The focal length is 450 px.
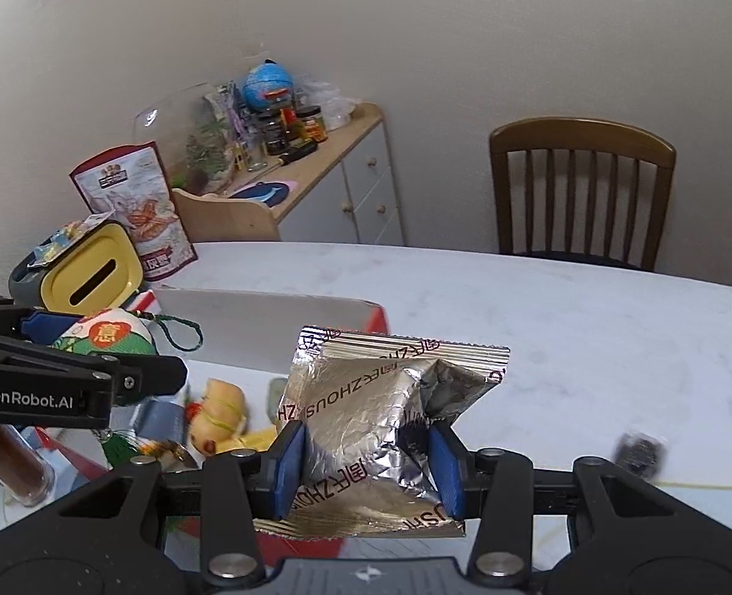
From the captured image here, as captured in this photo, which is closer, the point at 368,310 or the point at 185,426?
the point at 368,310

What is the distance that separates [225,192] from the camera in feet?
2.92

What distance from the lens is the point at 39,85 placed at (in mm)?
591

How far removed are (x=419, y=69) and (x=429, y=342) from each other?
1.10 m

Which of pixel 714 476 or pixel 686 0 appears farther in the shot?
pixel 686 0

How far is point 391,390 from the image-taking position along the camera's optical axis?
13.3 cm

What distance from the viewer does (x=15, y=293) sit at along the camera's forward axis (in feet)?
1.78

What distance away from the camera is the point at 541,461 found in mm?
345

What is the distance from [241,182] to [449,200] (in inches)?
24.15

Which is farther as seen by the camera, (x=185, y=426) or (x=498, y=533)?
(x=185, y=426)

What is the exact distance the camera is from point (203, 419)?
0.40 metres

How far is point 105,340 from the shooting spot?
19.4cm

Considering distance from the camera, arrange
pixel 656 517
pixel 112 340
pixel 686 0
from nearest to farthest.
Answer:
pixel 656 517
pixel 112 340
pixel 686 0

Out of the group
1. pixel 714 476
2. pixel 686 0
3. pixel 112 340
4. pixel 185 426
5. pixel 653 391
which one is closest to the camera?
pixel 112 340

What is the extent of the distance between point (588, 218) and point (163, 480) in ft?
3.79

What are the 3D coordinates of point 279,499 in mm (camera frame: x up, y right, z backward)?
(-43, -19, -90)

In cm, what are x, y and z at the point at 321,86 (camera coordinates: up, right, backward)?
(55.5, -11.7, -110.2)

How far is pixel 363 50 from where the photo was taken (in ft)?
3.50

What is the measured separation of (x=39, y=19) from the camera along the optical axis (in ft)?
1.80

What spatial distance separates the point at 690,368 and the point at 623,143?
68.8 centimetres

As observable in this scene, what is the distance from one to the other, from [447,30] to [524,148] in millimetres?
351

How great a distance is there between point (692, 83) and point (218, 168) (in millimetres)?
1128

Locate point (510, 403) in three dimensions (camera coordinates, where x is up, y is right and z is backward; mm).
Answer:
(-98, 135, -402)
